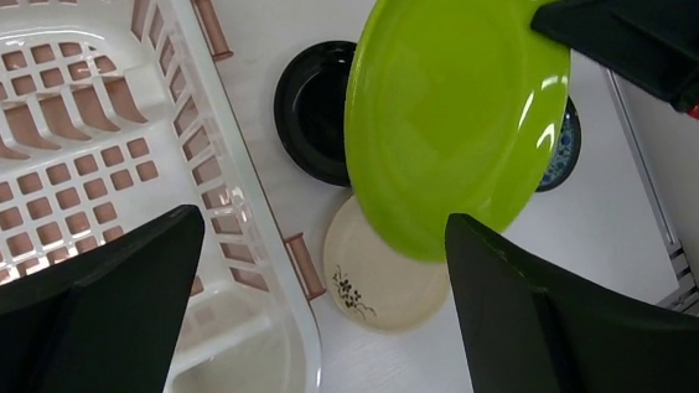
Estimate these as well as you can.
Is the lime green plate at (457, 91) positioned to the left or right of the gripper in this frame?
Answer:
right
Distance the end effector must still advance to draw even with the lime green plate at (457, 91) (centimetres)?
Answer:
9.3 cm
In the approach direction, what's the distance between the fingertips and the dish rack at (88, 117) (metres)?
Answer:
0.191 m
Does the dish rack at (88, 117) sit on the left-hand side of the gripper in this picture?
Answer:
yes
